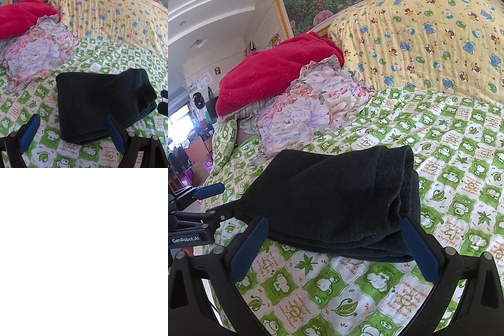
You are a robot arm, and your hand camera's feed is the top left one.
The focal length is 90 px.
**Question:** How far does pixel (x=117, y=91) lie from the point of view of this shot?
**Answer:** 7.5 in

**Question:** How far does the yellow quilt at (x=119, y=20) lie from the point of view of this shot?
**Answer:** 17.1 in

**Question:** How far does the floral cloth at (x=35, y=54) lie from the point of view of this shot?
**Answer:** 11.9 in

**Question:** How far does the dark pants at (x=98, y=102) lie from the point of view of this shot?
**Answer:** 6.9 in

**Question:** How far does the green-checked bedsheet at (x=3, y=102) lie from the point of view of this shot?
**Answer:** 7.5 in

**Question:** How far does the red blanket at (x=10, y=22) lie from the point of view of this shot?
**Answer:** 8.7 in

